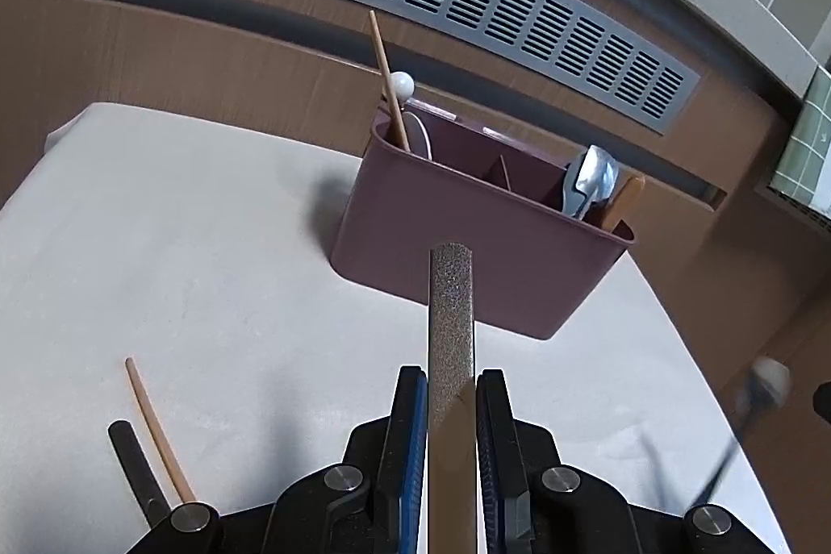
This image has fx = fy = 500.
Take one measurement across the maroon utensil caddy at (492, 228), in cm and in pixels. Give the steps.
True size ≈ 17.7 cm
Edges: (354, 183), (610, 268)
Size in the image = sqrt((610 - 354)^2 + (268 - 183)^2) = 270 px
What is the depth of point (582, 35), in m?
0.414
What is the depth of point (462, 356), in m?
0.121
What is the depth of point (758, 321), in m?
0.767
